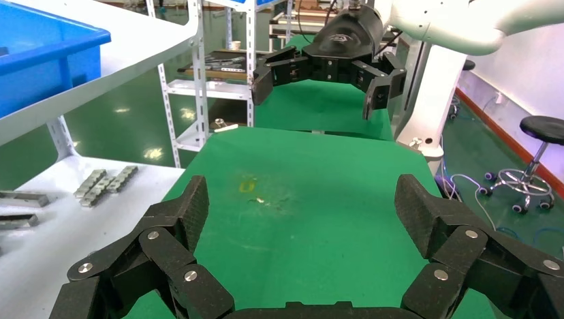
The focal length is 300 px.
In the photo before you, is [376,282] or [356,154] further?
[356,154]

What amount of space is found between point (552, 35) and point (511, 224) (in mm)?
1702

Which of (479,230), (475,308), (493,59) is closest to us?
(479,230)

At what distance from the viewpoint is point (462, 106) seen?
11.569ft

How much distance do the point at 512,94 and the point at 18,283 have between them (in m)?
3.570

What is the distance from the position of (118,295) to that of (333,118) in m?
1.254

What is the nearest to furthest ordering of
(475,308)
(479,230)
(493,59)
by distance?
(479,230), (475,308), (493,59)

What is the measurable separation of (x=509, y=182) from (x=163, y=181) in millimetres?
2331

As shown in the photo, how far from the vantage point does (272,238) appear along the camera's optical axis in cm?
52.2

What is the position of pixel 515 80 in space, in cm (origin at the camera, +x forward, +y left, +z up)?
(276.2, -217.2, 73.3)

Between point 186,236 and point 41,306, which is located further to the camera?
point 41,306

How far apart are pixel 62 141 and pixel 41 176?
11.4 centimetres

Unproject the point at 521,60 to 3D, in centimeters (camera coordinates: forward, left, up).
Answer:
(271.8, -219.0, 90.7)

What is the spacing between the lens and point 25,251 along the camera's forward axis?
1.942 ft

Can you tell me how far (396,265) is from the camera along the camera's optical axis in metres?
0.487

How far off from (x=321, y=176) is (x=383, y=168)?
16.3cm

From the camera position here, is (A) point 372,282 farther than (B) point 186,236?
Yes

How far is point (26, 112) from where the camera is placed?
30.1 centimetres

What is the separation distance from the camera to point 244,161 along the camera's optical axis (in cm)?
72.6

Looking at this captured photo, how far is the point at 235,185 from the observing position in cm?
64.3

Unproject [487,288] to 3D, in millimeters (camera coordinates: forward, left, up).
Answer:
(101, -71, -45)

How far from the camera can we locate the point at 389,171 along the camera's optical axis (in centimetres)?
71.8

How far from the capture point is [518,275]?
9.4 centimetres
